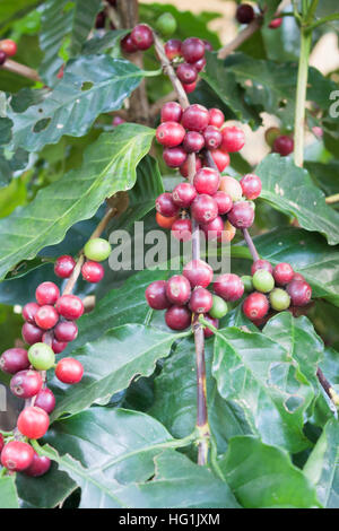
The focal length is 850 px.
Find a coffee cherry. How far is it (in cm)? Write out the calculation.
Position in the image: (33, 423)
Opposite edges: (24, 409), (42, 436)
Size in the image = √((42 − 24)² + (436 − 409)²) = 32 px
Real size ≈ 1.5 cm
Distance = focal length × real size / size in the image = 850 × 1.5 / 32 = 39.8 cm
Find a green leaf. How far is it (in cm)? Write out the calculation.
Position in the image: (75, 101)
Opposite edges: (2, 141), (132, 63)
Size in the image = √((132 − 2)² + (141 − 63)²) = 152 px
Real size ≈ 9.3 cm
Distance = focal length × real size / size in the image = 850 × 9.3 / 152 = 52.0 cm
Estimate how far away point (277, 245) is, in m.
0.509
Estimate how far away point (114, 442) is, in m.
0.409
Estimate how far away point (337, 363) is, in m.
0.454
